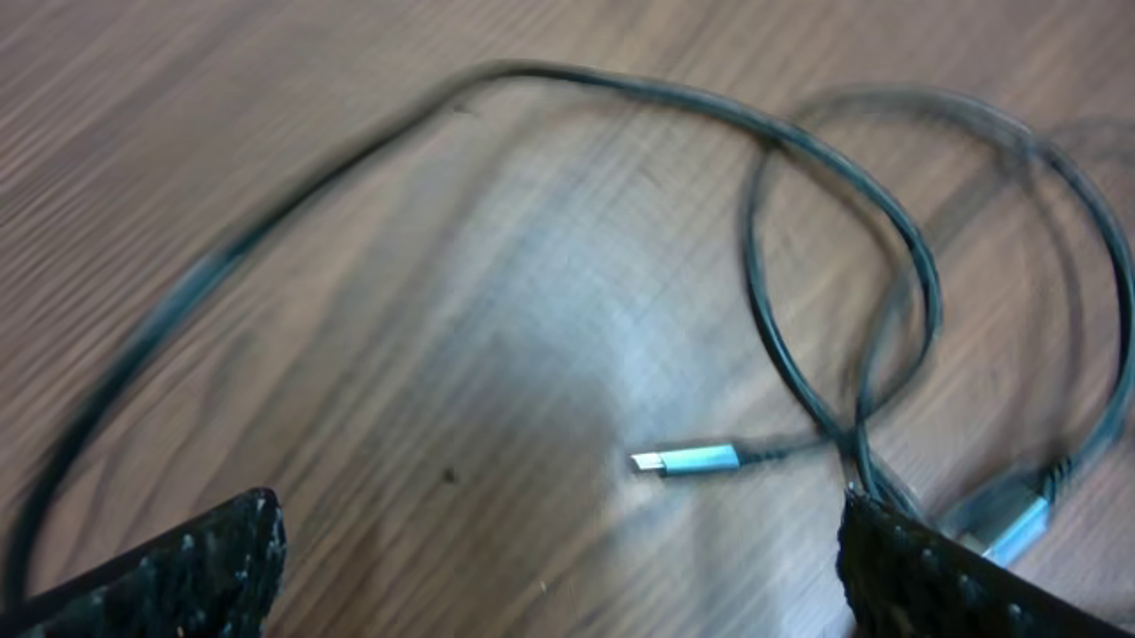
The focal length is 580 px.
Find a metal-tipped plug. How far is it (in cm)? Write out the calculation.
Pixel: (703, 459)
Endpoints: (632, 467), (740, 456)
Apparent size = √((740 - 632)² + (467 - 456)²) = 109 px
Physical size ≈ 3.4 cm
Depth = focal length × physical size / apparent size = 580 × 3.4 / 109 = 18.1 cm
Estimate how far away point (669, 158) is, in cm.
19.4
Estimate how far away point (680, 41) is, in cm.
20.2
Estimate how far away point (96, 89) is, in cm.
19.7
